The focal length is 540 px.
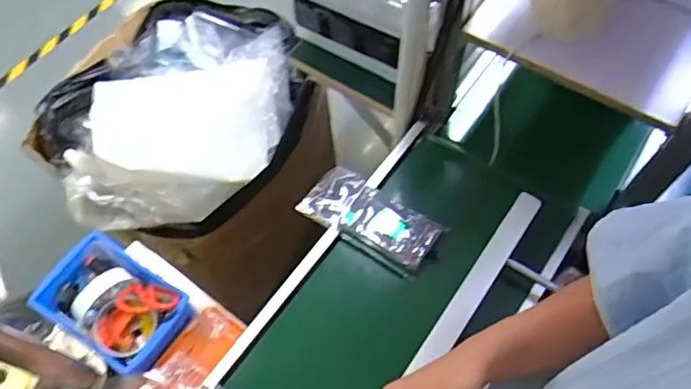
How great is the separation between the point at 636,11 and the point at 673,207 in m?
0.391

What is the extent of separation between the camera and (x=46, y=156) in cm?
112.3

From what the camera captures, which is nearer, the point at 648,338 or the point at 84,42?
the point at 648,338

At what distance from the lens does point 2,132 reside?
187.8 cm

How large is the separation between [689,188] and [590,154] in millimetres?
219

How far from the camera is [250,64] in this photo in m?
1.157

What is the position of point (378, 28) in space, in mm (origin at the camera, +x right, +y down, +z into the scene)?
(56, -280, 914)

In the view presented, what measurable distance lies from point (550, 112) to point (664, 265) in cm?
51.3

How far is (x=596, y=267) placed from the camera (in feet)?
1.548

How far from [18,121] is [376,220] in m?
1.661

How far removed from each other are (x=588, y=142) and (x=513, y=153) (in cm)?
12.6

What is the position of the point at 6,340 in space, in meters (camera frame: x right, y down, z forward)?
(-0.364, 0.157, 0.582)

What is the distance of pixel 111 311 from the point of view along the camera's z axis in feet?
2.551

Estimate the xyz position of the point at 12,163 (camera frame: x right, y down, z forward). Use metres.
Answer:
(-1.176, -0.111, 1.913)

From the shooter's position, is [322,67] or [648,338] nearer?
[648,338]

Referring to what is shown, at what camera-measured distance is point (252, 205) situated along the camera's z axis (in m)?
1.178

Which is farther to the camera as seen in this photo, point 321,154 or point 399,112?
point 321,154

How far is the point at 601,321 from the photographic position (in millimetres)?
477

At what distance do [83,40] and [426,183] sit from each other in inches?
65.37

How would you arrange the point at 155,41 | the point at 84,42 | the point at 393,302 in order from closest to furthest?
the point at 393,302, the point at 155,41, the point at 84,42

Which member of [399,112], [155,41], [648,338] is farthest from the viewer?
[155,41]

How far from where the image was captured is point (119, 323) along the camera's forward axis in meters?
0.752

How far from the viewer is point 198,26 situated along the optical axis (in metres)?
1.293
